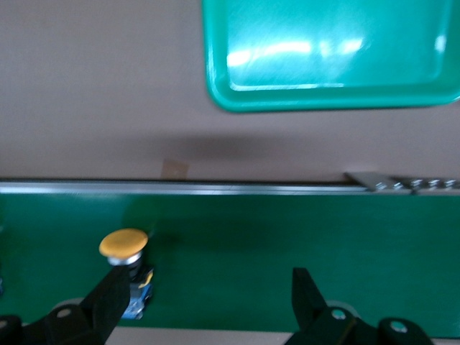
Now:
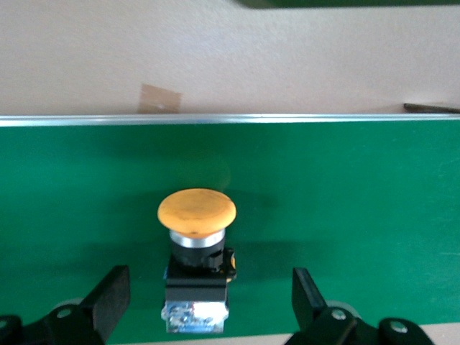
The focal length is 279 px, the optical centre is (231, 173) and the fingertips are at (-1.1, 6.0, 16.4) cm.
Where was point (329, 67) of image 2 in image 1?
[291, 150]
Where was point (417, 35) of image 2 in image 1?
[349, 129]
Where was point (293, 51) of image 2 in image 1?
[264, 140]
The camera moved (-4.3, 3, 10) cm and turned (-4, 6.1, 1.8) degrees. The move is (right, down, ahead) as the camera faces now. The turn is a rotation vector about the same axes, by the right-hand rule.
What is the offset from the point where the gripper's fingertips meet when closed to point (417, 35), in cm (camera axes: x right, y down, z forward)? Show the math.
Match in image 1: (349, 129)
Lens distortion: small
Corrected for the turn = (349, 129) rotated by (4, -6.1, -1.8) degrees = (315, 108)
Parallax in x = 315 - 417 = -102 px
Pixels from centre = 315 - 231 = 84 px
Depth = (focal length · move right - pixels from centre · move ahead) / parallax = (279 · (-4.3) - 84 · 10) / (-102) = (-1199.7 - 840) / (-102) = -2039.7 / (-102) = 20.0 cm
Right of the camera ≈ 13.5 cm
Down from the camera ≈ -10.0 cm
Offset = (right, down, depth) - fingertips = (13.5, -10.0, 20.0) - (-1.1, 6.0, 16.4) = (14.6, -16.0, 3.6) cm
Between the fingers? no
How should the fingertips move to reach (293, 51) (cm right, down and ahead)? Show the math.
Match in image 1: (264, 140)
Lens distortion: small
Corrected for the turn = (264, 140) rotated by (4, -6.1, -1.8) degrees = (233, 120)
Parallax in y = 120 - 51 = 69 px
Pixels from centre = 120 - 173 = -53 px
Depth = (focal length · move down - pixels from centre · move ahead) / parallax = (279 · 3 - (-53) · 10) / 69 = (837 - (-530)) / 69 = 1367 / 69 = 19.8 cm
Right of the camera = (x - centre x) · depth / focal length = (293 - 231) · 19.8 / 279 = 4.4 cm
Down from the camera = (y - centre y) · depth / focal length = (51 - 173) · 19.8 / 279 = -8.7 cm
Offset = (right, down, depth) - fingertips = (4.4, -8.7, 19.8) - (-1.1, 6.0, 16.4) = (5.5, -14.7, 3.4) cm
Between the fingers? no
